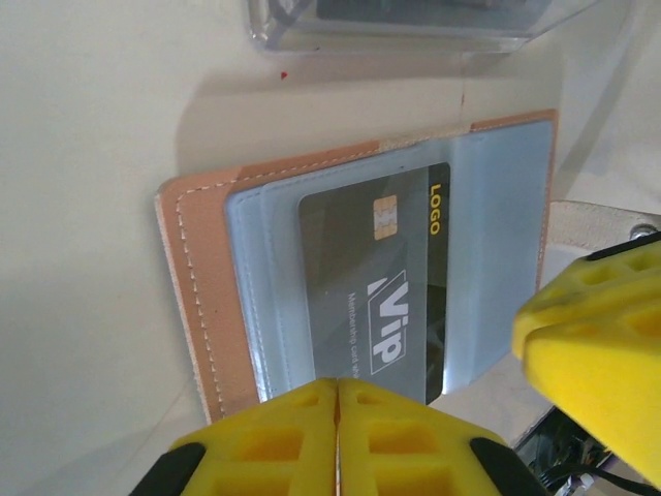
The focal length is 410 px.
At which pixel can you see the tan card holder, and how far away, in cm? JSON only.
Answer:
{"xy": [201, 300], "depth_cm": 8.5}

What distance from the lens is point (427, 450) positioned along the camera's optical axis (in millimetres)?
69

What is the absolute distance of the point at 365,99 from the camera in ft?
0.351

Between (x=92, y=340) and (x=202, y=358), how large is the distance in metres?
0.022

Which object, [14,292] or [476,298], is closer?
[14,292]

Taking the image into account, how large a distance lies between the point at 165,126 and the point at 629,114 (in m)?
0.257

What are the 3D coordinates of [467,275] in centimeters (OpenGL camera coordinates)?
(4.7, -1.0, -14.1)

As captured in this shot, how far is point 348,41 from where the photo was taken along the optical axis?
99mm

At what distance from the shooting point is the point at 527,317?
0.387ft

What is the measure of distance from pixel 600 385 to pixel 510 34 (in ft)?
0.382

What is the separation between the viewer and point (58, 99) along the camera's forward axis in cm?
6.7

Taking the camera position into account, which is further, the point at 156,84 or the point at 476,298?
the point at 476,298

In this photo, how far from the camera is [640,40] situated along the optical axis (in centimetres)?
21.3

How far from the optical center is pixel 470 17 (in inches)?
4.88

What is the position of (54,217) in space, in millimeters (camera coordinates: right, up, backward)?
(-48, 5, -70)

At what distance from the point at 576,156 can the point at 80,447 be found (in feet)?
0.736

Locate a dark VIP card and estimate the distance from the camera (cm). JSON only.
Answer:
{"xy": [377, 279], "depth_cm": 11.1}

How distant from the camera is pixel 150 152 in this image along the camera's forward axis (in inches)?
3.05

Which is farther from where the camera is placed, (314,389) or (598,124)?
(598,124)
